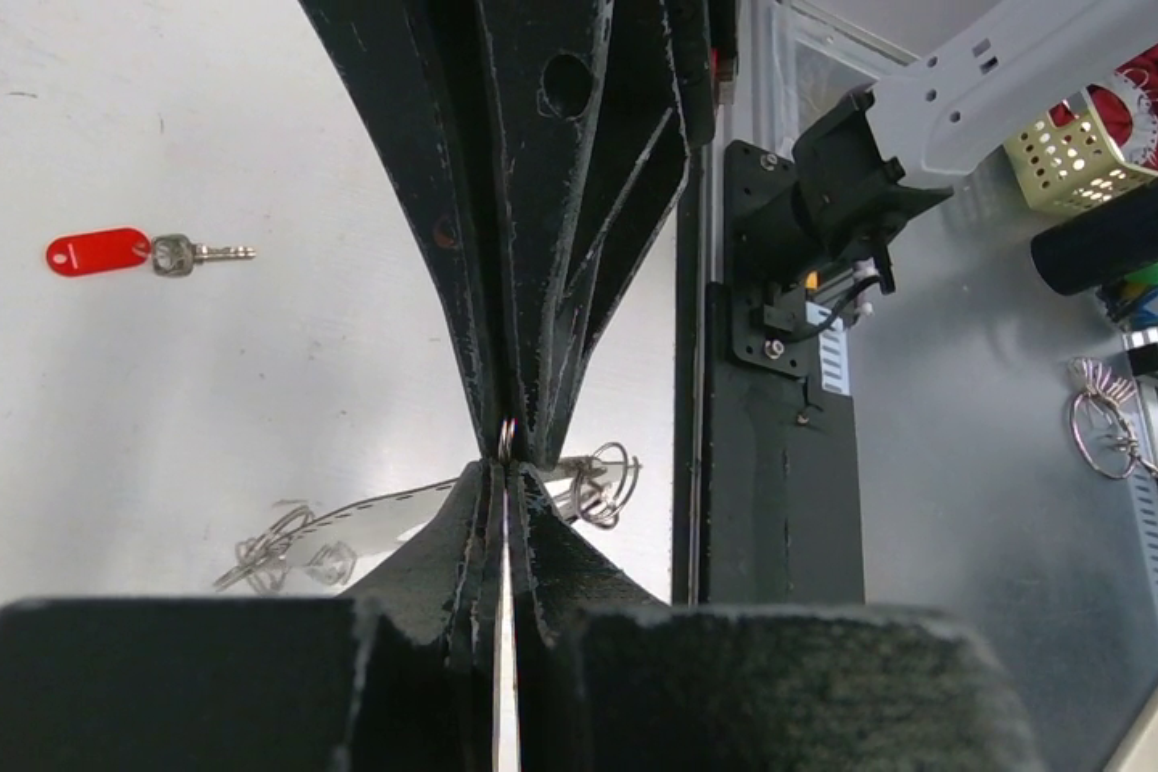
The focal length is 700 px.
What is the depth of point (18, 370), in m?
0.34
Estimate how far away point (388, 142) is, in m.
0.12
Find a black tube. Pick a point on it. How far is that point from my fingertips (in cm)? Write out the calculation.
Where the fingertips would meet: pixel (506, 478), depth ≈ 14.9 cm
Black tube: pixel (1128, 234), depth ≈ 62.1 cm
Forward = object depth − fingertip depth = 62.1 − 14.9 = 47.2 cm
Right of the fingertips ≈ 55.5 cm
Down from the fingertips ≈ -16.0 cm
Distance = √(forward² + right² + down²) = √(47.2² + 55.5² + (-16.0)²) = 74.6 cm
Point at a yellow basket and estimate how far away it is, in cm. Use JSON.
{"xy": [1075, 172], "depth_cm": 67.2}
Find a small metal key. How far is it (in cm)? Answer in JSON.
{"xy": [176, 253], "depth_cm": 38.0}
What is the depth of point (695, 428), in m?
0.48
